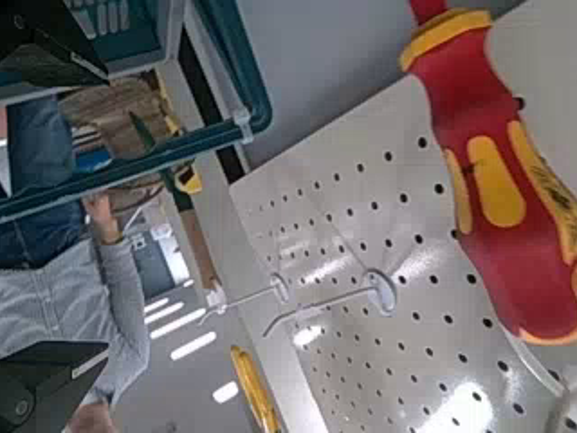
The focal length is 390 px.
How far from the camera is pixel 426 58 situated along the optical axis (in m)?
0.11

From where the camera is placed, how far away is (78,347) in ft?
0.42

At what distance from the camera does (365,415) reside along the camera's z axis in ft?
1.31

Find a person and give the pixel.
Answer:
(42, 235)

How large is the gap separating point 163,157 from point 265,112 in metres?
0.06

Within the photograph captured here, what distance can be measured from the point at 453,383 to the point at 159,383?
3489 mm

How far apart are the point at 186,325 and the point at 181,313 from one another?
0.17 meters

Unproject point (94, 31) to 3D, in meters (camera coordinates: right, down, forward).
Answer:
(-0.155, -0.149, 0.314)

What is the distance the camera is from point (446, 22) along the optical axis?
104 millimetres

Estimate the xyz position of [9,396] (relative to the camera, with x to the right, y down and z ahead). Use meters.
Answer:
(-0.067, 0.043, 0.093)

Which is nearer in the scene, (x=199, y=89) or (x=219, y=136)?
(x=219, y=136)

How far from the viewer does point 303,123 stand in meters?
0.36

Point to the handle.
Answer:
(105, 172)

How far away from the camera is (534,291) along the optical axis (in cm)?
10.6

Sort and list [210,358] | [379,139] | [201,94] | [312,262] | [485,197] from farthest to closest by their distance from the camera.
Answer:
[210,358] → [201,94] → [312,262] → [379,139] → [485,197]

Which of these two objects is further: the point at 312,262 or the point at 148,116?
the point at 148,116

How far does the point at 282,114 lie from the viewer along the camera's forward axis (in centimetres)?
38.9

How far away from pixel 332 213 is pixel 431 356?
0.433 ft

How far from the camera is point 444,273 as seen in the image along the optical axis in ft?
0.81
